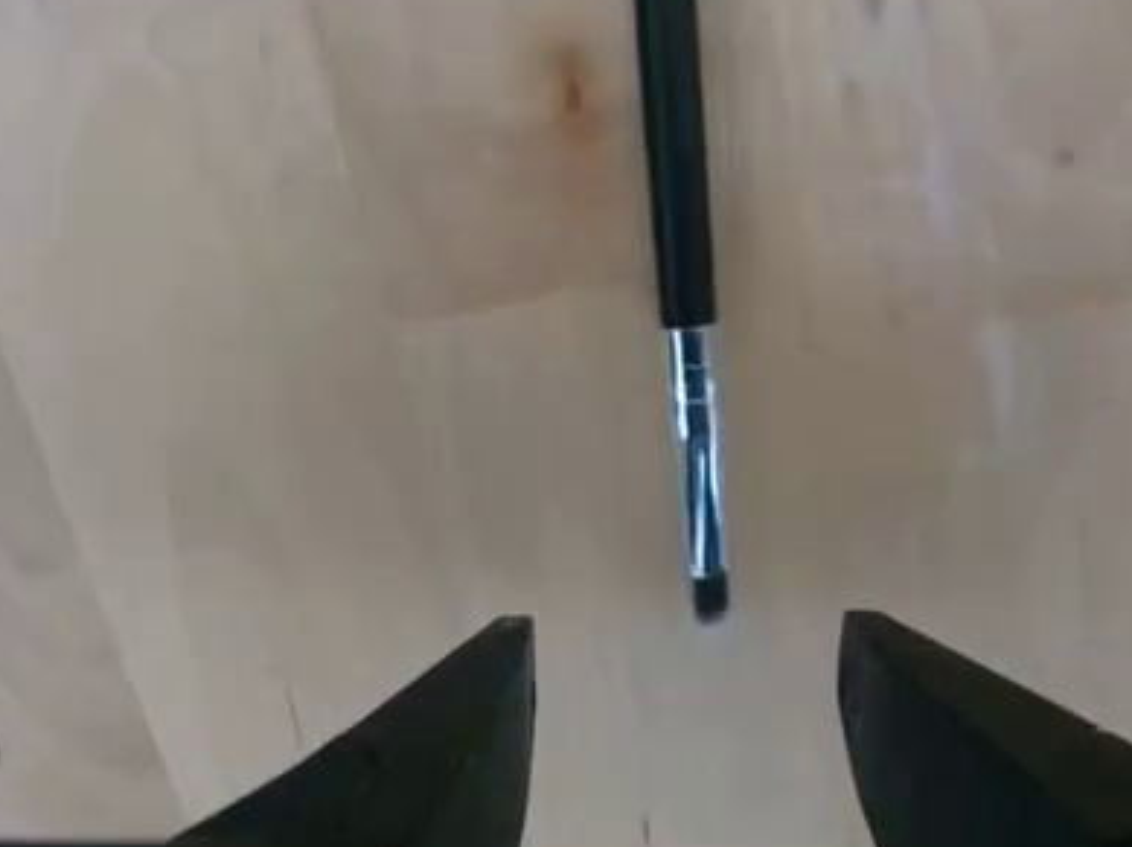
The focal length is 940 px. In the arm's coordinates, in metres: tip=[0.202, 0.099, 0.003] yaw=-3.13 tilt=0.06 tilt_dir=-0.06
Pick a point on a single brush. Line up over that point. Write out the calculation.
Single brush: at (676, 222)
Going straight down, the gripper lands at: (677, 604)
Offset right in the picture ≈ -0.001 m
Offset up in the picture ≈ 0.047 m
Picture right, in the arm's axes = (cos(yaw), sin(yaw)) = (cos(-3.13), sin(-3.13)) = (-1.000, -0.012)
Picture up, in the arm's axes = (-sin(yaw), cos(yaw)) = (0.012, -1.000)
Move = offset right · picture right + offset up · picture up = -0.001 · (-1.000, -0.012) + 0.047 · (0.012, -1.000) = (0.002, -0.047) m
Goal = tip + move = (0.202, 0.099) + (0.002, -0.047) = (0.204, 0.052) m
Length of the move = √(0.002² + (-0.047)²) = 0.047 m
Lined up before the move (within 0.02 m)? 0.047 ≥ 0.02, so no
